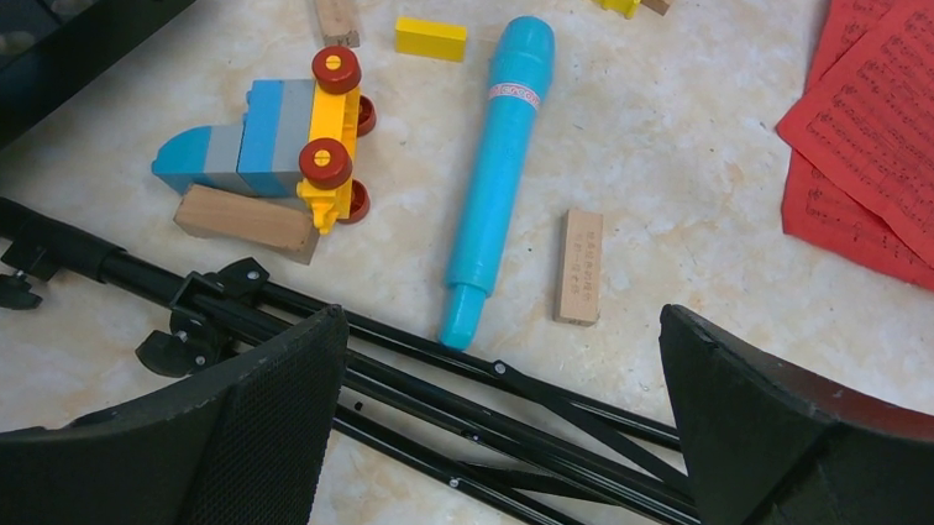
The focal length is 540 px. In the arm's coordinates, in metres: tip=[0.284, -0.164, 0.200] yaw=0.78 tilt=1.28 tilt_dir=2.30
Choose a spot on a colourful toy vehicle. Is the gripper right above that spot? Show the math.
Colourful toy vehicle: pixel (281, 138)
Where the gripper would land: (463, 394)
Gap right in the image ≈ -0.111 m
Gap up in the image ≈ 0.141 m
Image right, in the arm's axes = (cos(yaw), sin(yaw)) = (cos(0.78), sin(0.78)) = (0.711, 0.703)
Image up, in the arm's axes = (-sin(yaw), cos(yaw)) = (-0.703, 0.711)
Move = gap right × image right + gap up × image up = -0.111 × (0.711, 0.703) + 0.141 × (-0.703, 0.711) = (-0.178, 0.022) m
New position = tip + move = (0.284, -0.164) + (-0.178, 0.022) = (0.106, -0.142) m
Length of the move = √((-0.178)² + 0.022²) = 0.179 m
Lined up (within 0.02 m)? 0.179 ≥ 0.02, so no
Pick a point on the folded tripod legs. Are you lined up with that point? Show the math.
Folded tripod legs: pixel (454, 418)
Where the gripper would land: (463, 394)
Gap right in the image ≈ -0.004 m
Gap up in the image ≈ -0.013 m
Image right, in the arm's axes = (cos(yaw), sin(yaw)) = (cos(0.78), sin(0.78)) = (0.711, 0.703)
Image up, in the arm's axes = (-sin(yaw), cos(yaw)) = (-0.703, 0.711)
Move = gap right × image right + gap up × image up = -0.004 × (0.711, 0.703) + (-0.013) × (-0.703, 0.711) = (0.006, -0.012) m
New position = tip + move = (0.284, -0.164) + (0.006, -0.012) = (0.290, -0.176) m
Length of the move = √(0.006² + (-0.012)²) = 0.013 m
Lined up (within 0.02 m)? 0.013 < 0.02, so yes
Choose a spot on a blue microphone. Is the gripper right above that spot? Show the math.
Blue microphone: pixel (496, 163)
Where the gripper would land: (463, 394)
Gap right in the image ≈ 0.016 m
Gap up in the image ≈ 0.143 m
Image right, in the arm's axes = (cos(yaw), sin(yaw)) = (cos(0.78), sin(0.78)) = (0.711, 0.703)
Image up, in the arm's axes = (-sin(yaw), cos(yaw)) = (-0.703, 0.711)
Move = gap right × image right + gap up × image up = 0.016 × (0.711, 0.703) + 0.143 × (-0.703, 0.711) = (-0.089, 0.113) m
New position = tip + move = (0.284, -0.164) + (-0.089, 0.113) = (0.195, -0.051) m
Length of the move = √((-0.089)² + 0.113²) = 0.144 m
Lined up (within 0.02 m)? 0.144 ≥ 0.02, so no
